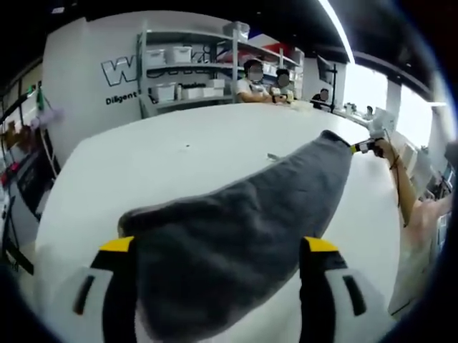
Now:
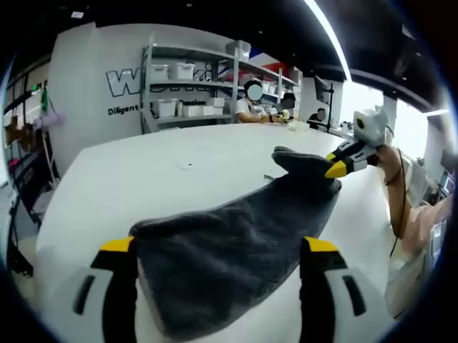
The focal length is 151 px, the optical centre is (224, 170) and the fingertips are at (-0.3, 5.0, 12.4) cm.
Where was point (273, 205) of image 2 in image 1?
[279, 188]
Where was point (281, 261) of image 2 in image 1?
[287, 254]
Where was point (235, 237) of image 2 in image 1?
[235, 226]
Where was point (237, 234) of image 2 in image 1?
[239, 223]
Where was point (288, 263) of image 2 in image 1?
[295, 257]
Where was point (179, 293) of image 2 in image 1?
[173, 293]
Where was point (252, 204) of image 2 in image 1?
[255, 186]
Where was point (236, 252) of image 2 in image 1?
[237, 244]
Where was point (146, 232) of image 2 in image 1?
[136, 223]
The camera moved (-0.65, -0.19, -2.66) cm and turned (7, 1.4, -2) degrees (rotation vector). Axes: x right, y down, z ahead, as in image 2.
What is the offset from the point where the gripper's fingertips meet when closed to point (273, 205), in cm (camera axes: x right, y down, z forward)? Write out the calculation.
In image 1: (279, 188)
Lens distortion: small
Corrected for the turn = (279, 188) rotated by (-7, -1.4, 2) degrees = (275, 209)
Disparity in y = 209 - 205 = 4 px, too small to triangulate
Estimated depth ≈ 27.1 cm
Right of the camera ≈ 9.3 cm
Down from the camera ≈ 6.6 cm
Offset = (right, down, depth) - fingertips = (9.3, 6.6, 27.1) - (-0.3, 5.0, 12.4) = (9.6, 1.6, 14.7) cm
Would the fingertips close on that exact spot? no
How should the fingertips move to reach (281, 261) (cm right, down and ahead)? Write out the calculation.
In image 1: (287, 254)
Lens distortion: too large to triangulate
Estimated depth ≈ 16.3 cm
Right of the camera ≈ 7.6 cm
Down from the camera ≈ 12.0 cm
Offset = (right, down, depth) - fingertips = (7.6, 12.0, 16.3) - (-0.3, 5.0, 12.4) = (7.9, 7.0, 3.9) cm
Would the fingertips close on that exact spot? no
